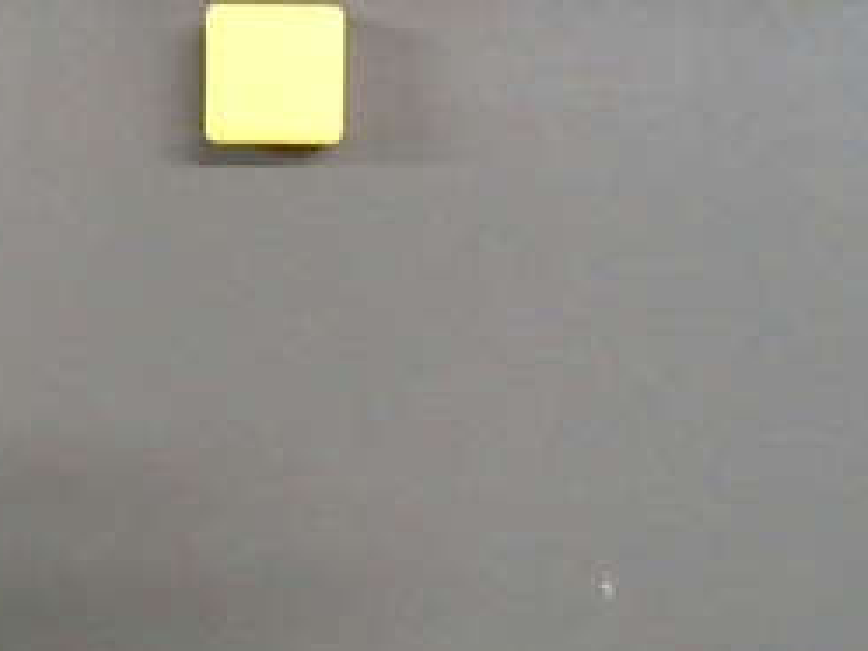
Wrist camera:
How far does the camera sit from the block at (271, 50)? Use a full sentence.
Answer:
The block at (271, 50) is at a depth of 50 cm.
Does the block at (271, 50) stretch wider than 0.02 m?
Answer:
Yes.
